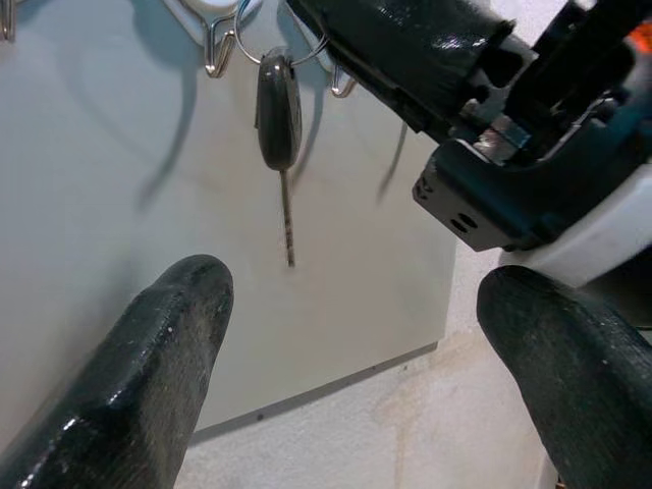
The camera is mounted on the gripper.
(1) which one closer to camera, the spot at pixel x=383, y=398 or the spot at pixel x=129, y=131?
Solution: spot at pixel x=129, y=131
(2) which one closer to camera, the spot at pixel x=362, y=296 or the steel hooks at x=216, y=53?
Solution: steel hooks at x=216, y=53
(3) which one closer to camera, the spot at pixel x=348, y=385 or the spot at pixel x=155, y=234?
Solution: spot at pixel x=155, y=234
(4) which one closer to camera, the spot at pixel x=324, y=430 or the spot at pixel x=129, y=154?
Solution: spot at pixel x=129, y=154
(5) Measure the straight-line distance from the steel hooks at x=216, y=53 to the spot at pixel x=348, y=385. (Unit: cm) Just the number.
Solution: 19.1
